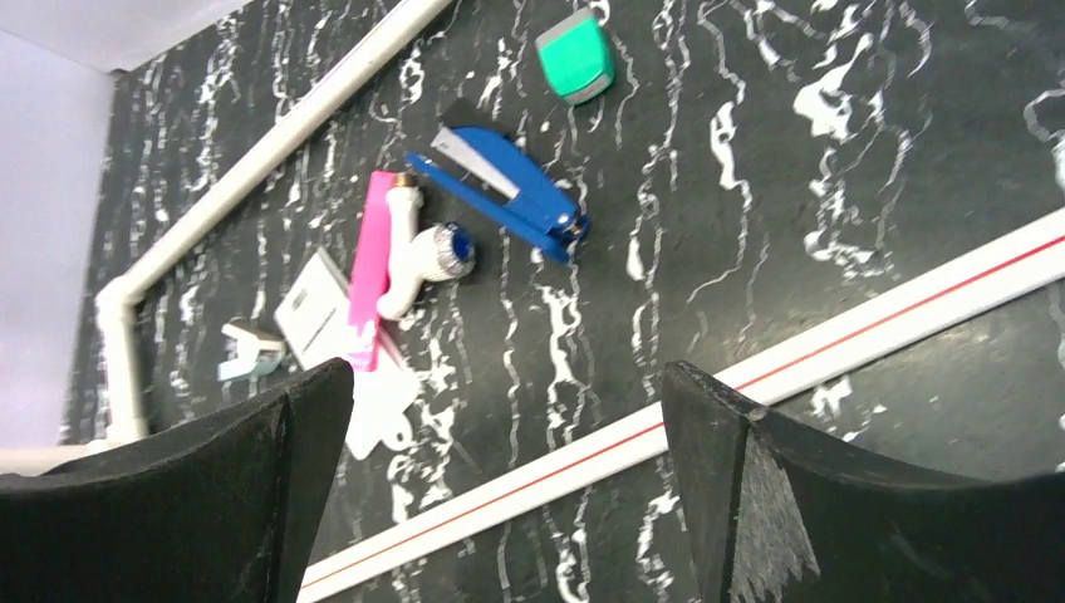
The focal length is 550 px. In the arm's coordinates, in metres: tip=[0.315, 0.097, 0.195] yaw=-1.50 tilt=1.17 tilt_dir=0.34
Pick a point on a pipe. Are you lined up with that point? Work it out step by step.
Pipe: pixel (1019, 263)
Where the gripper would land if lowered straight down: (689, 397)
Error right in the image ≈ 0.148 m
Error up in the image ≈ 0.052 m
Image right, in the arm's axes = (cos(yaw), sin(yaw)) = (cos(-1.50), sin(-1.50)) = (0.071, -0.997)
Image up, in the arm's axes = (-sin(yaw), cos(yaw)) = (0.997, 0.071)
Move = error right · image right + error up · image up = 0.148 · (0.071, -0.997) + 0.052 · (0.997, 0.071) = (0.062, -0.144) m
New position = tip + move = (0.315, 0.097) + (0.062, -0.144) = (0.377, -0.047) m
Length of the move = √(0.062² + (-0.144)²) = 0.157 m
Lined up (within 0.02 m)? 0.157 ≥ 0.02, so no
